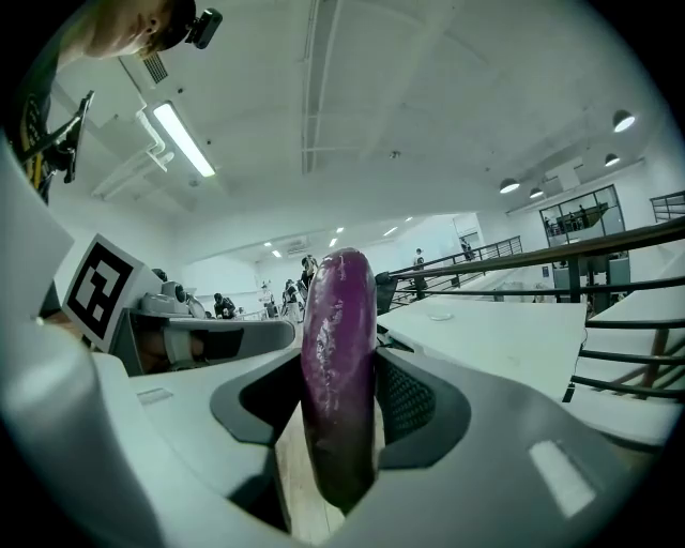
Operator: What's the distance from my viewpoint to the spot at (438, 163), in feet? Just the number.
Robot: 11.2
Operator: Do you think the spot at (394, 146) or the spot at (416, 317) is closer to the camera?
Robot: spot at (416, 317)
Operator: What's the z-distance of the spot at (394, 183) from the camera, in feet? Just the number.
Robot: 11.0
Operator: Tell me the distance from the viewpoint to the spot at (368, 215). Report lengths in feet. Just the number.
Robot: 10.9
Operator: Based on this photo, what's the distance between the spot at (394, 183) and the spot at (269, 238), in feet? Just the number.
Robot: 9.7
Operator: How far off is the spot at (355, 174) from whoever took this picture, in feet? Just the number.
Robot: 10.4
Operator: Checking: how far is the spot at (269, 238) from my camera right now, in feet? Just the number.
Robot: 9.5
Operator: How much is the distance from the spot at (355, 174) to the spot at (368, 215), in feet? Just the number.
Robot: 3.1
